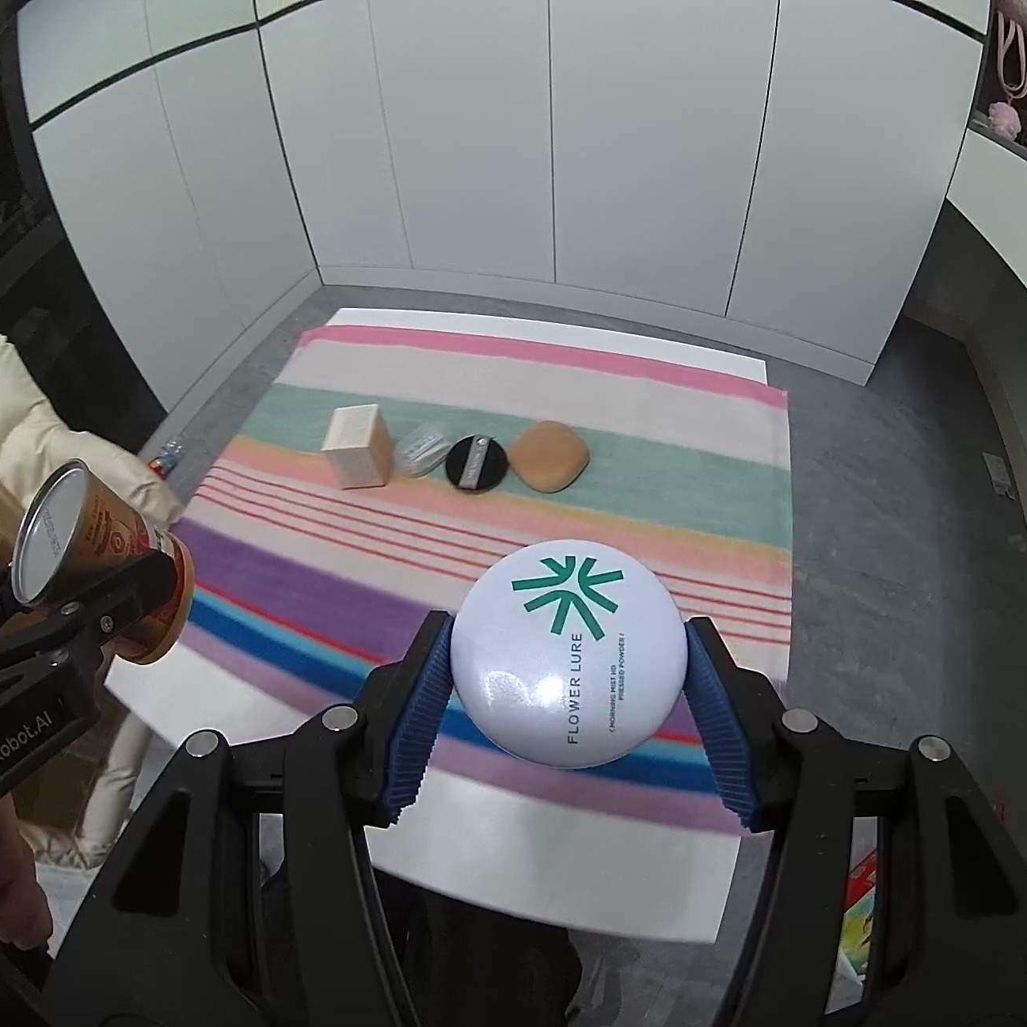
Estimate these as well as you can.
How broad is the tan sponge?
About 2.4 inches
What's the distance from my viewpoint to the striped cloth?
About 13.9 inches
